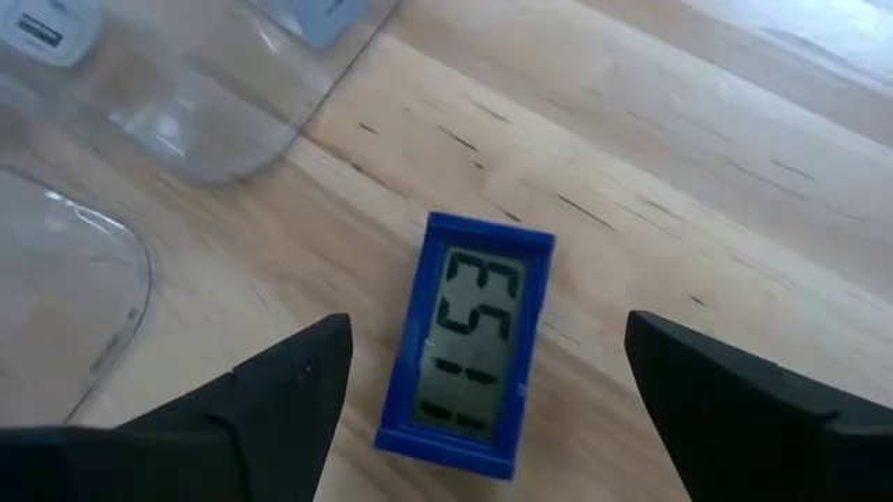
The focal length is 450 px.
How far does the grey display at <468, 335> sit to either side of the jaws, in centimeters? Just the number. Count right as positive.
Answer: -0.7
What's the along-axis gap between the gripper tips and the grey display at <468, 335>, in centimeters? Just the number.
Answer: 0.6
